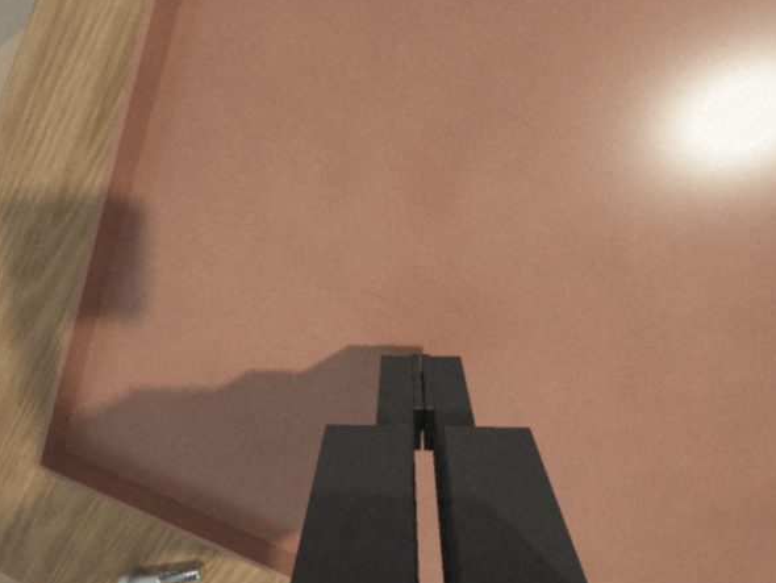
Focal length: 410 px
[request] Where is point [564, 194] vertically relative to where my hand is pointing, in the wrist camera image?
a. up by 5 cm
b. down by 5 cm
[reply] a
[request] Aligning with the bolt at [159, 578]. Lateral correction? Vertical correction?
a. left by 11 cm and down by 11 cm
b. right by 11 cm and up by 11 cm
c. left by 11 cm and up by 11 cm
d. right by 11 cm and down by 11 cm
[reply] a
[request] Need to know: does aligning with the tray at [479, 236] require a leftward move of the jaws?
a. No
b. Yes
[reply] a
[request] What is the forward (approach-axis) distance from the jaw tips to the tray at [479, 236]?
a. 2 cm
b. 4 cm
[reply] a
